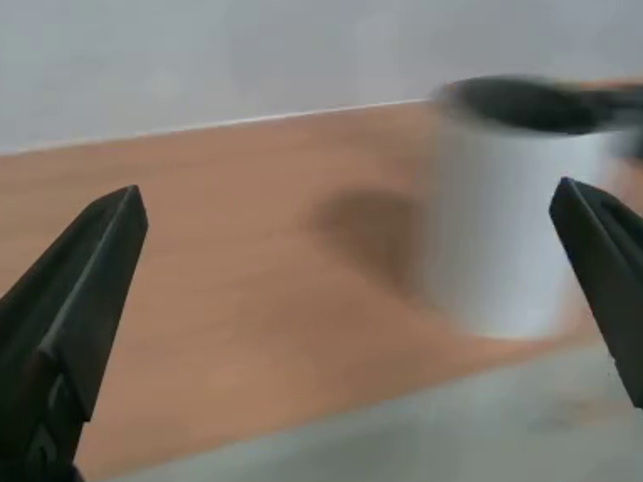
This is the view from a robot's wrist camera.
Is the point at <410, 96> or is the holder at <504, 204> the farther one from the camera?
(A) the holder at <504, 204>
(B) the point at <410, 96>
B
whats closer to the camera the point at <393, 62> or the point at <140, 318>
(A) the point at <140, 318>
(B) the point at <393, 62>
A
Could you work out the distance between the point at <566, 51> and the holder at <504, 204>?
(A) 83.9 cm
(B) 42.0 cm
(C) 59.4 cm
A
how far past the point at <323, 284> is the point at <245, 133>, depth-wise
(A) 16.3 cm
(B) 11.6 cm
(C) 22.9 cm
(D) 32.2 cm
D
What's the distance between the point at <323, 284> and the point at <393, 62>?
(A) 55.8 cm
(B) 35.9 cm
A
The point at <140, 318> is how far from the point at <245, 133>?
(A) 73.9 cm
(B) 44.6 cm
B
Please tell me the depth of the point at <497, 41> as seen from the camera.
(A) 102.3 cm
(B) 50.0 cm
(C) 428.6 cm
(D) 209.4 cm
A
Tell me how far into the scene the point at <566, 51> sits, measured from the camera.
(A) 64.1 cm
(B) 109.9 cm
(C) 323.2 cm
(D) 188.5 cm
B
